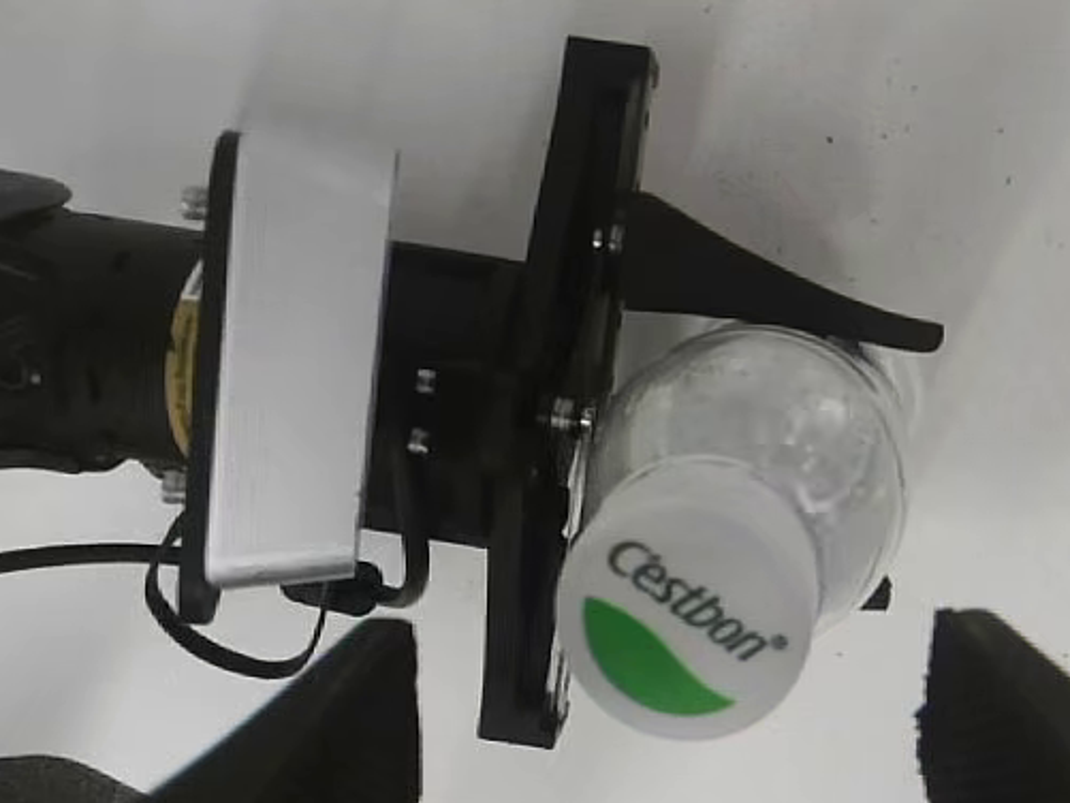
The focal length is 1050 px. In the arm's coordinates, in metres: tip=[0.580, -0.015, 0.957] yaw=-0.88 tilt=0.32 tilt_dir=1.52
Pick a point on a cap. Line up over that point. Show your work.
Cap: at (684, 624)
Going straight down, the gripper lands at: (682, 677)
Error right in the picture ≈ 0.000 m
Error up in the picture ≈ 0.006 m
Picture right, in the arm's axes = (cos(yaw), sin(yaw)) = (cos(-0.88), sin(-0.88)) = (0.637, -0.771)
Picture up, in the arm's axes = (-sin(yaw), cos(yaw)) = (0.771, 0.637)
Move = error right * picture right + error up * picture up = 0.000 * (0.637, -0.771) + 0.006 * (0.771, 0.637) = (0.005, 0.004) m
New position = tip + move = (0.580, -0.015) + (0.005, 0.004) = (0.585, -0.011) m
Length of the move = sqrt(0.005^2 + 0.004^2) = 0.006 m
Lined up before moving (within 0.02 m)? 0.006 < 0.02, so yes
